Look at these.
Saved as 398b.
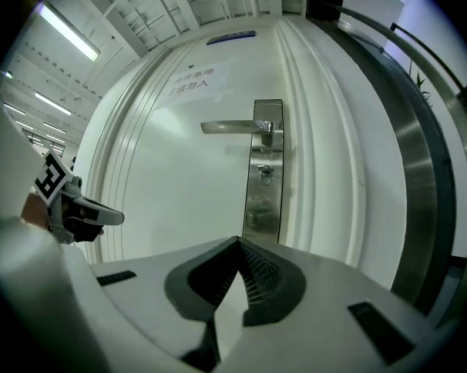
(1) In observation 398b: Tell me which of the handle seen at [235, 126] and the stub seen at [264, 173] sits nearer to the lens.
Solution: handle
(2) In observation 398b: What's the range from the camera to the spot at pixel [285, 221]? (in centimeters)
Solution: 19.2
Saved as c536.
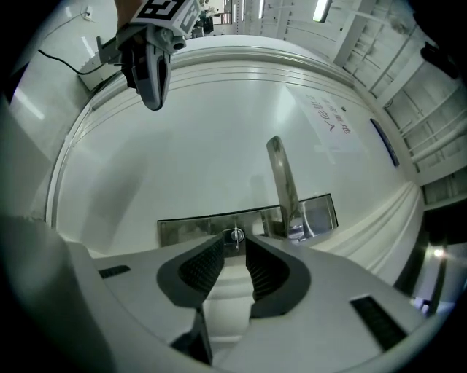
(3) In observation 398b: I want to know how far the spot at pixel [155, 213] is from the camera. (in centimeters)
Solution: 28.5
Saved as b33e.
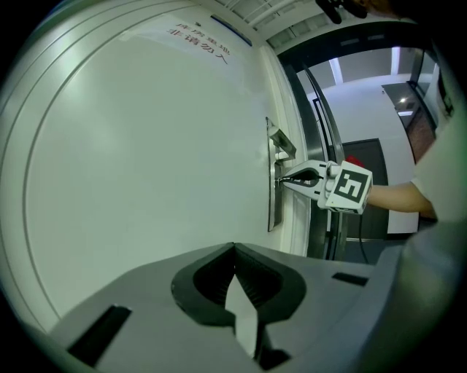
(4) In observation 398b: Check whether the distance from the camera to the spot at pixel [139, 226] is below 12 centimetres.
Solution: no
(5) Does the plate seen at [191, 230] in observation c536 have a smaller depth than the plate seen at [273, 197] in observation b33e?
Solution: yes
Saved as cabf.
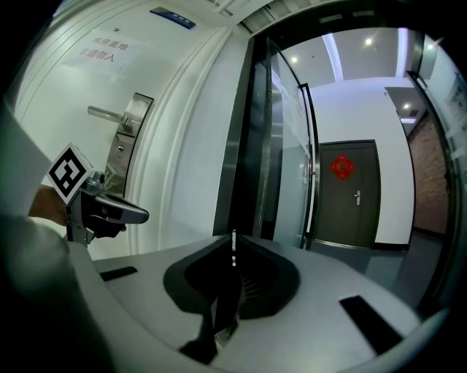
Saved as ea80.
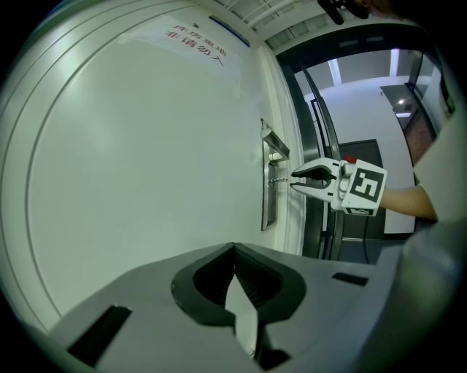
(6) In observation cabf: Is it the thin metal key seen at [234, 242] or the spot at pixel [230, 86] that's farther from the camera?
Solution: spot at pixel [230, 86]
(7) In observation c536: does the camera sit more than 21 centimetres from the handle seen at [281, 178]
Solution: no
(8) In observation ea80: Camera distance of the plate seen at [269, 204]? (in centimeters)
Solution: 28.2
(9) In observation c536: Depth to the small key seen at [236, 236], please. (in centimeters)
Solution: 15.3
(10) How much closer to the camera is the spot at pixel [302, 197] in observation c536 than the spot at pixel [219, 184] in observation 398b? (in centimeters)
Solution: 6.3
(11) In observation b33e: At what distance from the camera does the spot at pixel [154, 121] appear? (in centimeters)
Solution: 11.3
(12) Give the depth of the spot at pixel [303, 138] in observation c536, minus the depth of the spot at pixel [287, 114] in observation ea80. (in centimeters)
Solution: -14.6
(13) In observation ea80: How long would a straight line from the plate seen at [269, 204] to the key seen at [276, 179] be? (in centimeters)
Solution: 8.3
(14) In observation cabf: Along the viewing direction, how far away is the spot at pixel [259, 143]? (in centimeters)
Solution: 36.4
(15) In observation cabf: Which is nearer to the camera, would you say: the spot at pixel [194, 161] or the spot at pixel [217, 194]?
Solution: spot at pixel [194, 161]
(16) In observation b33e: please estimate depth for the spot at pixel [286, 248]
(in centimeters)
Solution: 29.8
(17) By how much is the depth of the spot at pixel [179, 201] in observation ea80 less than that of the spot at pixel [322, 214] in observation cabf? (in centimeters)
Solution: 188.5
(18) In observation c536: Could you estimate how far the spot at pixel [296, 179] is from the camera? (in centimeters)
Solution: 19.2
